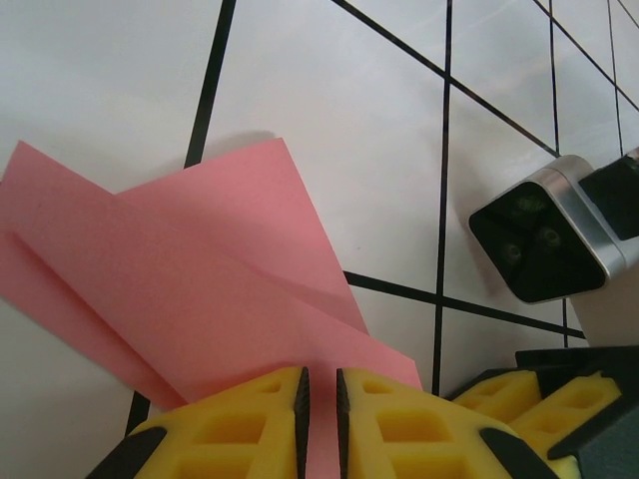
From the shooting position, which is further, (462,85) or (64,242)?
(462,85)

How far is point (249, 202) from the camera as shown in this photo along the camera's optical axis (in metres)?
0.106

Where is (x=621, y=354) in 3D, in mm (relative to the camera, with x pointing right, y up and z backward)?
(87, -32, -111)

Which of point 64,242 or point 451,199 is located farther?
point 451,199

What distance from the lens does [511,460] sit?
5.5cm

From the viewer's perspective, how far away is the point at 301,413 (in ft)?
0.249

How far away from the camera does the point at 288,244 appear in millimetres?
111

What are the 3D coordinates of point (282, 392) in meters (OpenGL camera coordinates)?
(-0.007, -0.029, -0.076)

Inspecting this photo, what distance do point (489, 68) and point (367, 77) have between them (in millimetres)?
90

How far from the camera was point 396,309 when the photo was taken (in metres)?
0.137

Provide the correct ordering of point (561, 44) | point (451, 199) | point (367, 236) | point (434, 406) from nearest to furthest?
1. point (434, 406)
2. point (367, 236)
3. point (451, 199)
4. point (561, 44)

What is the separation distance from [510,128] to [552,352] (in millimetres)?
115

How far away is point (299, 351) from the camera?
0.101 meters

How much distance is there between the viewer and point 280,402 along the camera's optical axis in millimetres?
72

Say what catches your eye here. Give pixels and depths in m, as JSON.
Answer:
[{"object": "white gridded table", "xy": [100, 80], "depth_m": 0.093}]

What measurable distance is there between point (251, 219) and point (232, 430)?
0.053m

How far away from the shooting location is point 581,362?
132 millimetres

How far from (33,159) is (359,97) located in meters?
0.102
